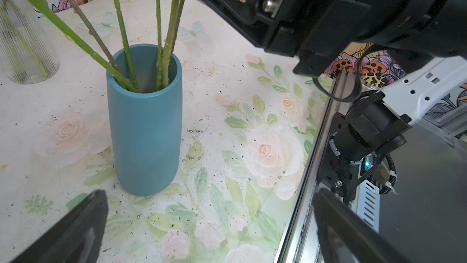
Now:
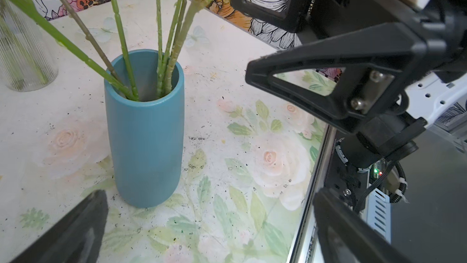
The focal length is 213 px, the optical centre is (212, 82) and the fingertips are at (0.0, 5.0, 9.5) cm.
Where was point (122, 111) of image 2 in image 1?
[124, 102]
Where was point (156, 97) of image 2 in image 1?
[155, 89]
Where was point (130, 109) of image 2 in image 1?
[131, 100]
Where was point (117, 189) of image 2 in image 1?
[118, 178]
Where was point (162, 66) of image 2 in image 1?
[162, 60]
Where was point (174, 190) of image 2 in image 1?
[172, 180]
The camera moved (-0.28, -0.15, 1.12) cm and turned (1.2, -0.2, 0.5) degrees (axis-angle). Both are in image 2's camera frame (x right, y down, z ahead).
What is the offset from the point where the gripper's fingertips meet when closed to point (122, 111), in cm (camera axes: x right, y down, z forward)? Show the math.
Match in image 1: (124, 102)
Lens distortion: small
With the camera's turn undone = (124, 102) rotated by (-1.2, 0.2, -0.5) degrees = (125, 107)
Disparity in y = 107 - 111 = -4 px, too small to triangulate
Estimated depth ≈ 17.7 cm
Right of the camera ≈ -7.4 cm
Down from the camera ≈ 2.2 cm
Offset = (right, down, depth) - fingertips = (-7.4, 2.2, 17.7) - (0.0, 5.0, 9.5) = (-7.4, -2.8, 8.2) cm
Is that point where the fingertips would close? no
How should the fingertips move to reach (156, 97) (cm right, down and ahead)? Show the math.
Match in image 1: (155, 89)
Lens distortion: small
With the camera's turn undone = (155, 89) rotated by (-1.2, 0.2, -0.5) degrees = (156, 94)
Disparity in y = 94 - 97 = -3 px, too small to triangulate
Estimated depth ≈ 24.3 cm
Right of the camera = (x - centre x) · depth / focal length = (156 - 212) · 24.3 / 213 = -6.4 cm
Down from the camera = (y - centre y) · depth / focal length = (97 - 82) · 24.3 / 213 = 1.7 cm
Offset = (right, down, depth) - fingertips = (-6.4, 1.7, 24.3) - (0.0, 5.0, 9.5) = (-6.4, -3.3, 14.8) cm
Is that point where the fingertips would close? no
